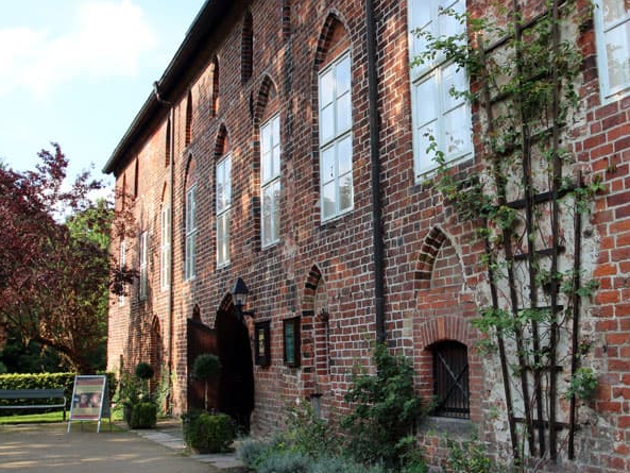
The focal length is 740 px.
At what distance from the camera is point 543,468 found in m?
5.92

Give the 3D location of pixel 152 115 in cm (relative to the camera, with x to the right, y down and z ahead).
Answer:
(-463, -345, 2150)

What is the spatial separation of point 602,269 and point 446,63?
322 cm

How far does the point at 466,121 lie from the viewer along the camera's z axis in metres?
7.39

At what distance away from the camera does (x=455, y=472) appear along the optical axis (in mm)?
6415

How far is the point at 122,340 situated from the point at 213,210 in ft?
34.2

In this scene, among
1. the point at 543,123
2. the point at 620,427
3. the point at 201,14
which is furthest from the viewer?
the point at 201,14

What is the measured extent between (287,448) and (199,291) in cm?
734

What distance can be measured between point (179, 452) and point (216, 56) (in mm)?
8248

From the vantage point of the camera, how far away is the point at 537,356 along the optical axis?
5953mm

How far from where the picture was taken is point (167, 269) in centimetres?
1946

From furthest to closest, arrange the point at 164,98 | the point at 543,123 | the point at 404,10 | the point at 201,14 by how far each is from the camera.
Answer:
the point at 164,98 → the point at 201,14 → the point at 404,10 → the point at 543,123

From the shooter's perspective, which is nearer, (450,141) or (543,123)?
(543,123)

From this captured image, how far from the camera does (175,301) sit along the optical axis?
18.5m

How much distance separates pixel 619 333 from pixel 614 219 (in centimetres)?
83

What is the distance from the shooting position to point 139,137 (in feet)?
77.5

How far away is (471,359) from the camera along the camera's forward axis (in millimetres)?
7065

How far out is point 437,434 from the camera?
24.0 ft

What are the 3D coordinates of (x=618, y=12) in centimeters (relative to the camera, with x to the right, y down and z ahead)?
(231, -171, 556)

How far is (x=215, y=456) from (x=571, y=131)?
8.03 m

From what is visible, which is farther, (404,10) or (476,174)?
(404,10)

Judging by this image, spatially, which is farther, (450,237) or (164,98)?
(164,98)

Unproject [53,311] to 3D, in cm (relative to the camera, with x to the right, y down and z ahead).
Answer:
(-742, 215, 2147)
